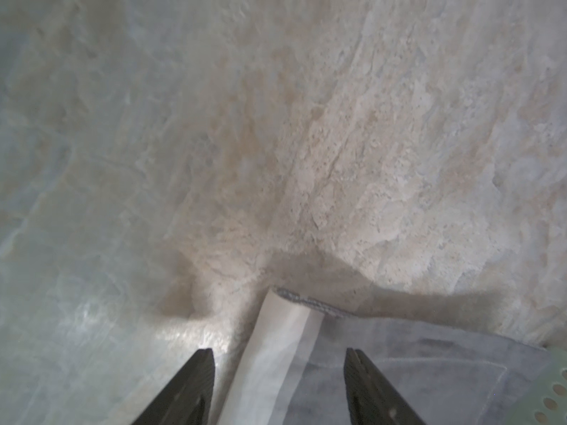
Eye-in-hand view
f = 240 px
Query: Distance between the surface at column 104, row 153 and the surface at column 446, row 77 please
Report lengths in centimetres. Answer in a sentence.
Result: The real-world distance between the surface at column 104, row 153 and the surface at column 446, row 77 is approximately 14.8 centimetres.
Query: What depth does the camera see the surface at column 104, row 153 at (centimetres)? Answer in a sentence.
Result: Seen from the camera, the surface at column 104, row 153 lies at a depth of 7.9 centimetres.
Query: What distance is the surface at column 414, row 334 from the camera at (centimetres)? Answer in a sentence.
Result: The depth at the surface at column 414, row 334 is 14.8 centimetres.
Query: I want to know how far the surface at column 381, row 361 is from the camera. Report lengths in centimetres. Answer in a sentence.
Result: Seen from the camera, the surface at column 381, row 361 lies at a depth of 14.5 centimetres.
